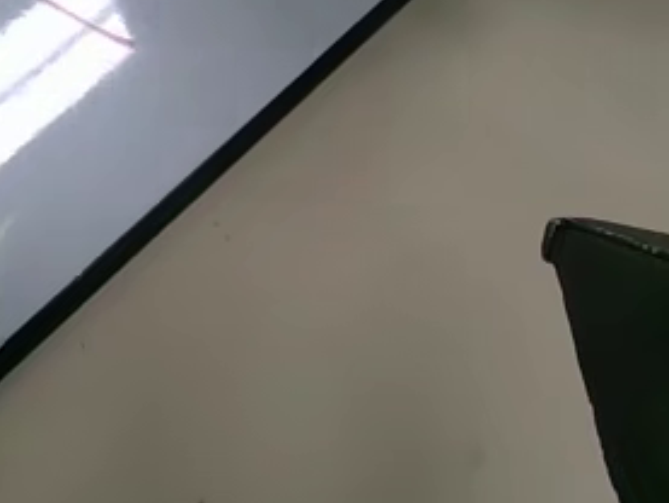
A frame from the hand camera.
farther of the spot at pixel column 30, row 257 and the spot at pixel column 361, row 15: The spot at pixel column 361, row 15.
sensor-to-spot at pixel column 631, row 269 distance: 4 inches.
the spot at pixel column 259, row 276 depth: 7 inches.
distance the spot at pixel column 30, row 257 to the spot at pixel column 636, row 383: 4 inches.
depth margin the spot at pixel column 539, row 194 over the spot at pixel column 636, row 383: 4 inches.
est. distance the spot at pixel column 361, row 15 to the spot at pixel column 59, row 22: 3 inches.
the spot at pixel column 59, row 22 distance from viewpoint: 7 inches.
